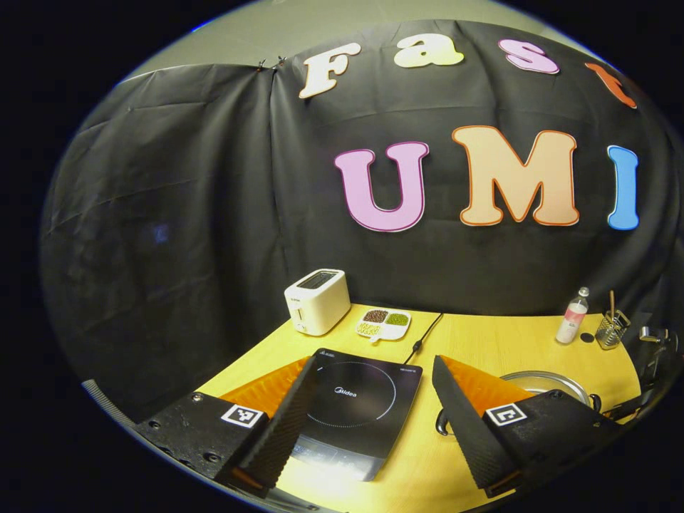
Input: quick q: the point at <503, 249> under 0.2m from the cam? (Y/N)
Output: N
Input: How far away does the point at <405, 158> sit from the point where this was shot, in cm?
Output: It's 53.9cm away.
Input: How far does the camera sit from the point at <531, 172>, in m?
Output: Close to 0.385m.
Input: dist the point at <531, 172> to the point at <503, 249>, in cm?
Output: About 25.4cm, straight-line.
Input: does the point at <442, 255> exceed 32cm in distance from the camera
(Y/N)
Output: Y
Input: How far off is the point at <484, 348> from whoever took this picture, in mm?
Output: 458mm from the camera.
